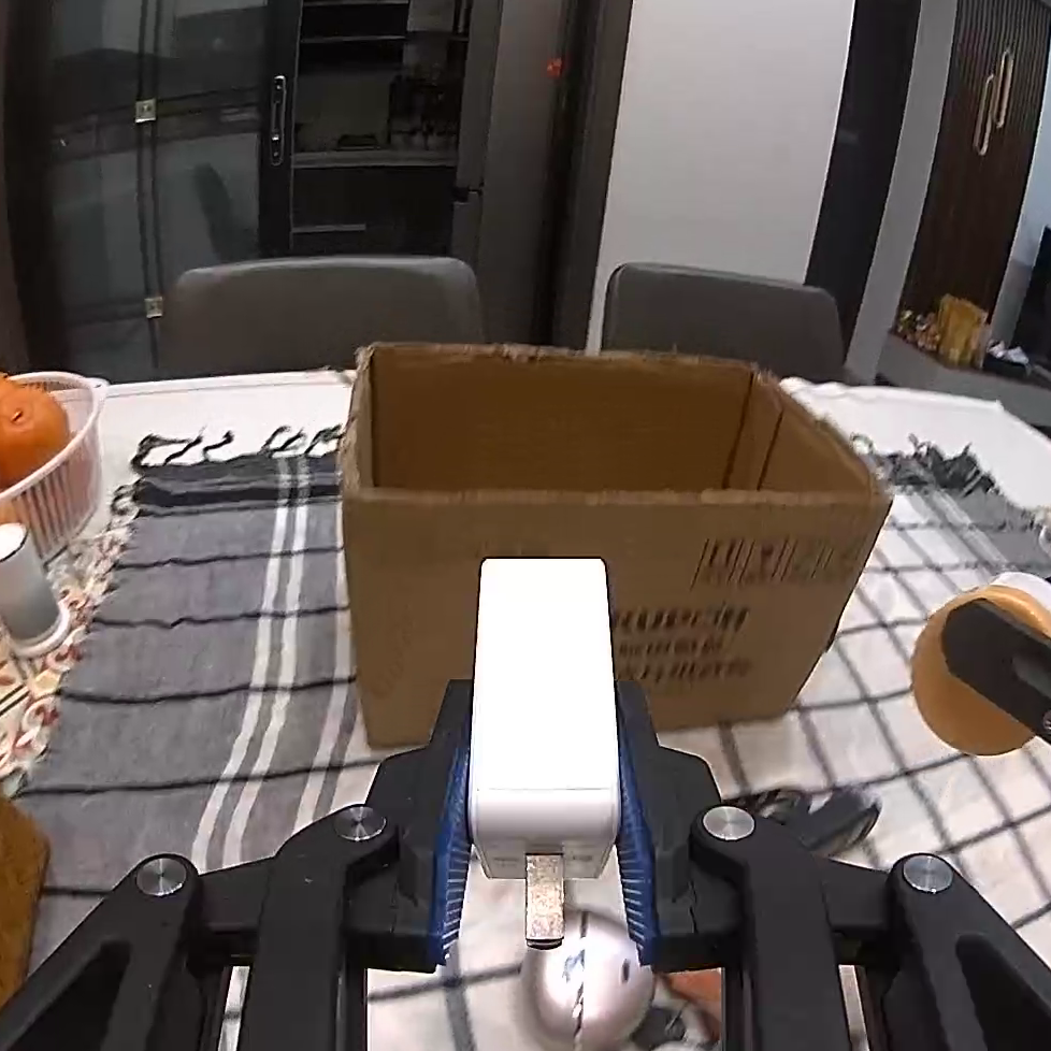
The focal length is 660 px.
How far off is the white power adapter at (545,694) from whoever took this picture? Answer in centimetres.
10.2
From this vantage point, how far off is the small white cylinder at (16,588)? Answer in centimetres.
29.3
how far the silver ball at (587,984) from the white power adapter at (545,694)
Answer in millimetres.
169
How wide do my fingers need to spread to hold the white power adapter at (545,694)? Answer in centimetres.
2.2
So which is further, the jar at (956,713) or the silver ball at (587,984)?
silver ball
